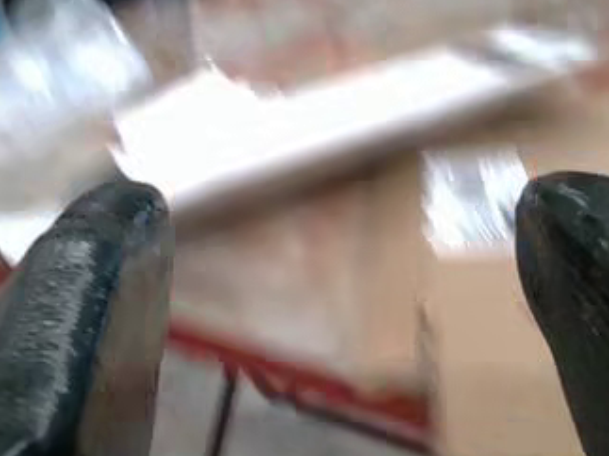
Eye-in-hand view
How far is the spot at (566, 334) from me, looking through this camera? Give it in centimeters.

approximately 8.6 centimeters

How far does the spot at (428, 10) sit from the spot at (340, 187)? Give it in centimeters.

approximately 49.6 centimeters

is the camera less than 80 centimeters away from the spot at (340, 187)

yep

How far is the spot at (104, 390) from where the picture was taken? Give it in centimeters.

approximately 6.1 centimeters

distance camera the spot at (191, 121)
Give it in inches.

approximately 17.7 inches

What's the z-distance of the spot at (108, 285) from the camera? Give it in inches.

approximately 2.6 inches

